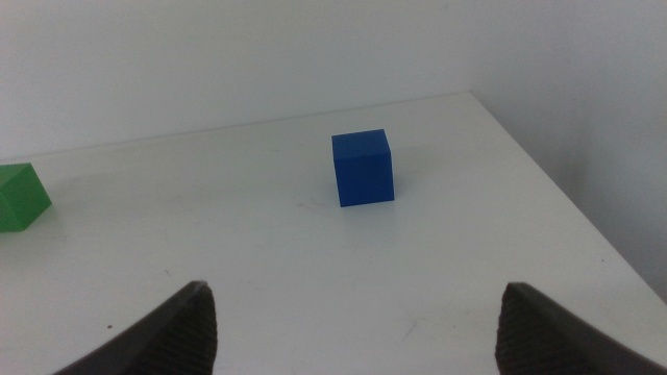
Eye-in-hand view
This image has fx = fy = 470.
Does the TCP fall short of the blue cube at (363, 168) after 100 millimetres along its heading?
Yes.
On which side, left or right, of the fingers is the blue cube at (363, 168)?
The blue cube at (363, 168)? right.
